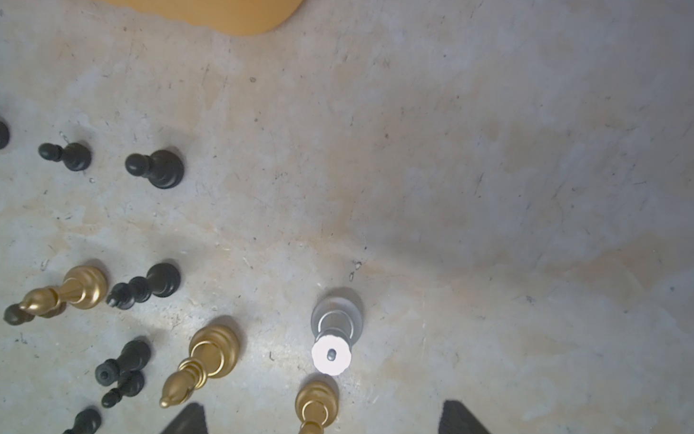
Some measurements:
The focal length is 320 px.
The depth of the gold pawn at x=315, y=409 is 0.181 meters.
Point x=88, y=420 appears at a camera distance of 0.190 meters.
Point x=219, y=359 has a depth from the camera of 0.175 meters.
